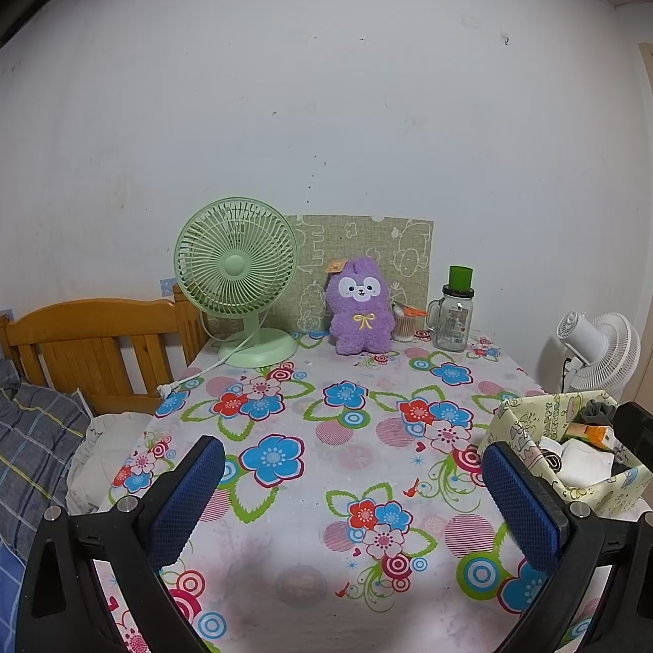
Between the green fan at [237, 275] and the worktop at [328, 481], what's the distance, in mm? Around 346 millimetres, point to point.
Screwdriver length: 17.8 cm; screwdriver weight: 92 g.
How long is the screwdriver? The screwdriver is 17.8 cm long.
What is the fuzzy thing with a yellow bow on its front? A plush toy
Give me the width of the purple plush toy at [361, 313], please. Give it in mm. 128 millimetres or so.
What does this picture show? A gripper is held over a table with a flowery cloth, which has a fan, a plush toy, a jar mug and a box of items on it, with a wooden bed to the left.
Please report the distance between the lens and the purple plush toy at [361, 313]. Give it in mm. 638 millimetres or so.
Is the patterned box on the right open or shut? Open
